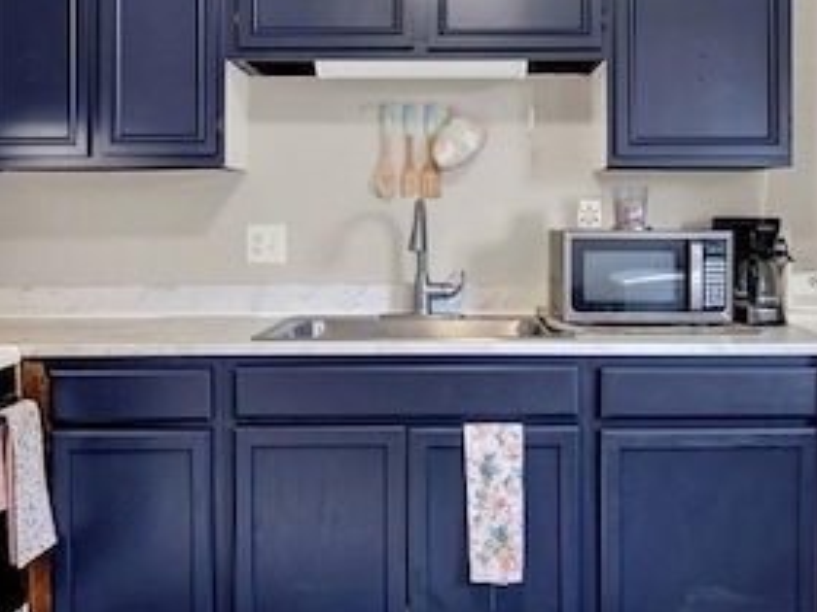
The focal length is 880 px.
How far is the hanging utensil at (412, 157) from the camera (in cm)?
277.1
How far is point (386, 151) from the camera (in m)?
2.781
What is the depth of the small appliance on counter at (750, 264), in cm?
256.2
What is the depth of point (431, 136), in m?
2.768
